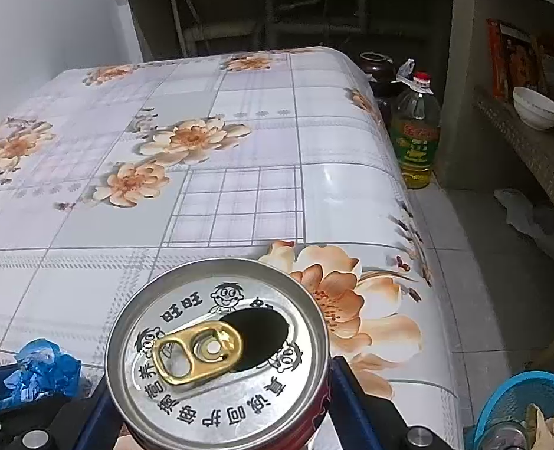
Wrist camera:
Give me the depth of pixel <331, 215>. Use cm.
I'd say 26.1 centimetres.
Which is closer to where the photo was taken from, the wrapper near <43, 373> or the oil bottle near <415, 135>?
That's the wrapper.
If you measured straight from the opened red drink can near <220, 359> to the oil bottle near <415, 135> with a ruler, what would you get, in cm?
My estimate is 101.0 centimetres.
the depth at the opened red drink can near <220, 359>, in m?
Depth: 0.091 metres.
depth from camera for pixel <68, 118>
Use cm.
It's 45.5 centimetres away.
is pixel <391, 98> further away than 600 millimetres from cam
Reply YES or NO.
YES
